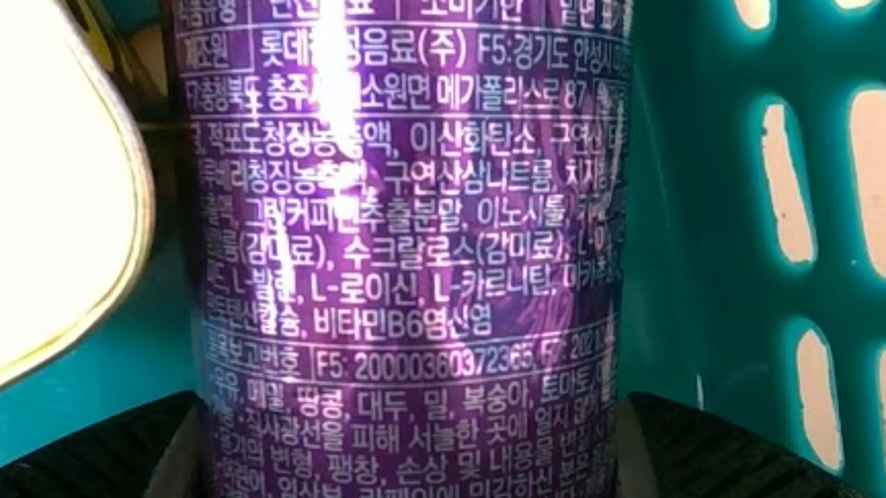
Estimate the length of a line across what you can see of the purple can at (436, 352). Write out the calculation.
Physical span ≈ 5.3 cm
Edges: (197, 352), (616, 352)
Span in the image = 616 − 197 = 419 px
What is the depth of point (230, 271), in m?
0.09
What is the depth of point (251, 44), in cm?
8.3
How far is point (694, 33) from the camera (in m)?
0.12
